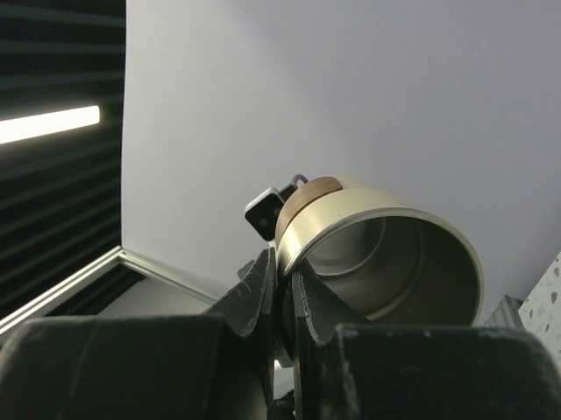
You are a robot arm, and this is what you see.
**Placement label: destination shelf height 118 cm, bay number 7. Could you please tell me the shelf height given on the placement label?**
The shelf height given on the label is 118 cm.

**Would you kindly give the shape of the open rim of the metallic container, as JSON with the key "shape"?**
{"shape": "round"}

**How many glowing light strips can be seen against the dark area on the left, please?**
Just one

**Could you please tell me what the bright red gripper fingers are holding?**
The gripper fingers are actually black, and they are holding a metallic, cup-like object.

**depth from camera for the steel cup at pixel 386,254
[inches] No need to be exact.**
Looking through the camera, the steel cup at pixel 386,254 is about 7 inches away.

